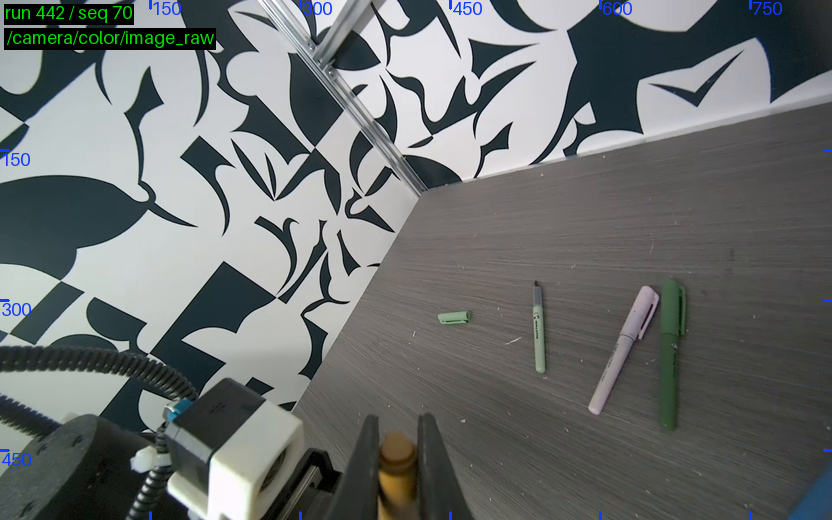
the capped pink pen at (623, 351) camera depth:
11.5 inches
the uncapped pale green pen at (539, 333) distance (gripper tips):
12.6 inches
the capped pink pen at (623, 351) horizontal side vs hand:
right
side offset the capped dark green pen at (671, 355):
right: 9.9 inches
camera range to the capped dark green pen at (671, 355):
10.4 inches
